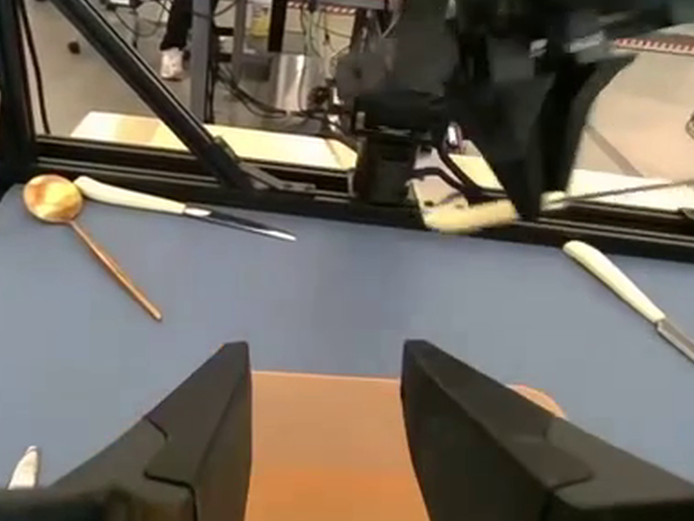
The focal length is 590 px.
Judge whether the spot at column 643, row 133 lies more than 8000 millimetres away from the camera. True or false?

False.

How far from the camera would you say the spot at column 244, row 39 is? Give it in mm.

It's about 2824 millimetres away.

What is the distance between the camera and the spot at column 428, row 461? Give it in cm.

About 9.2 centimetres.

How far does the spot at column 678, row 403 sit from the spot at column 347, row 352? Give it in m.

Just about 0.238 metres.

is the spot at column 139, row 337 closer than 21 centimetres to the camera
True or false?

False.

